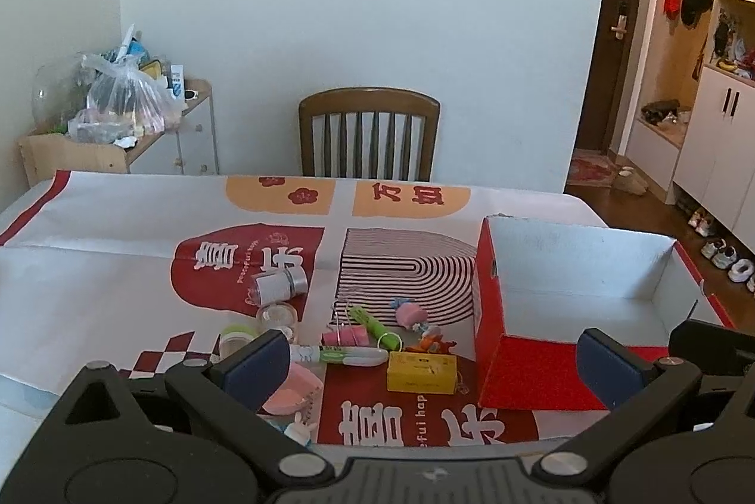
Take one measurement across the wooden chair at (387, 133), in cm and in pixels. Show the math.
Physical size ≈ 45.1 cm
Edges: (299, 130), (437, 136)
Apparent size = sqrt((437 - 299)^2 + (136 - 130)^2) = 138 px
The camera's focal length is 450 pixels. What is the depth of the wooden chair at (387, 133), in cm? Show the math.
Distance = focal length * physical size / apparent size = 450 * 45.1 / 138 = 147.1 cm
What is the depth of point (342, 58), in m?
1.332
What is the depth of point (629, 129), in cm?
310.3
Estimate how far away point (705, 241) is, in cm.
233.1
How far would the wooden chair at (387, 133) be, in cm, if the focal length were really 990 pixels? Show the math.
Distance = focal length * physical size / apparent size = 990 * 45.1 / 138 = 323.5 cm
